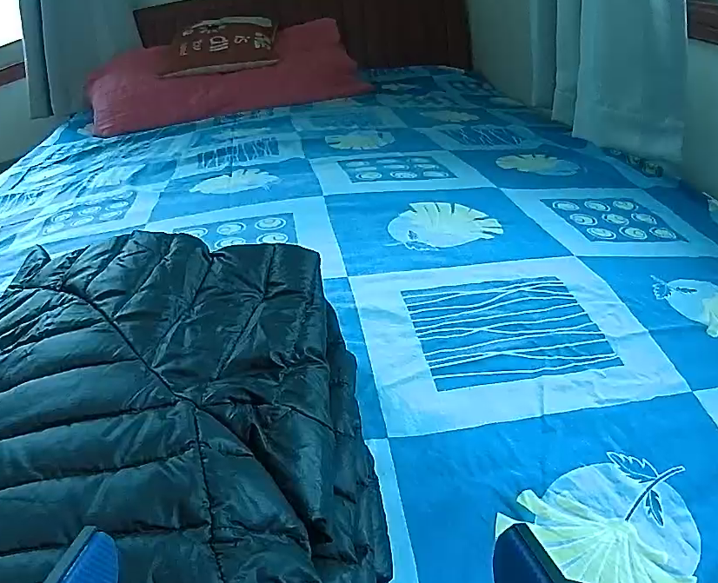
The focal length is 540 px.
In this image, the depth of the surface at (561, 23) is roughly 865 millimetres.
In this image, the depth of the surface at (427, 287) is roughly 509 millimetres.
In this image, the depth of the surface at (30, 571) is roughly 163 millimetres.
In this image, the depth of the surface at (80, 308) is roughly 323 millimetres.
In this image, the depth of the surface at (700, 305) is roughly 462 millimetres.
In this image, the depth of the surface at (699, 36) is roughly 661 millimetres.
